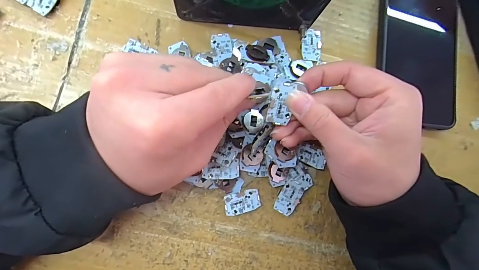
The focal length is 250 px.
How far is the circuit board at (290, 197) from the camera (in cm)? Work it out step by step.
Opposite edges: (296, 185), (280, 213)
Physical size ≈ 2.8 cm
Size in the image = √((296 − 280)² + (213 − 185)²) = 32 px
Distance = focal length × physical size ÷ size in the image = 250 × 2.8 ÷ 32 = 21.9 cm
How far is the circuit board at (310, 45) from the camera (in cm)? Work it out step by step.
Opposite edges: (312, 29), (310, 60)
Physical size ≈ 2.9 cm
Size in the image = √((312 − 310)² + (60 − 29)²) = 31 px
Distance = focal length × physical size ÷ size in the image = 250 × 2.9 ÷ 31 = 23.4 cm
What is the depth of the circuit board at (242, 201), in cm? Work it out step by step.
Opposite edges: (224, 206), (259, 197)
Physical size ≈ 3.0 cm
Size in the image = √((259 − 224)² + (206 − 197)²) = 36 px
Distance = focal length × physical size ÷ size in the image = 250 × 3.0 ÷ 36 = 20.8 cm
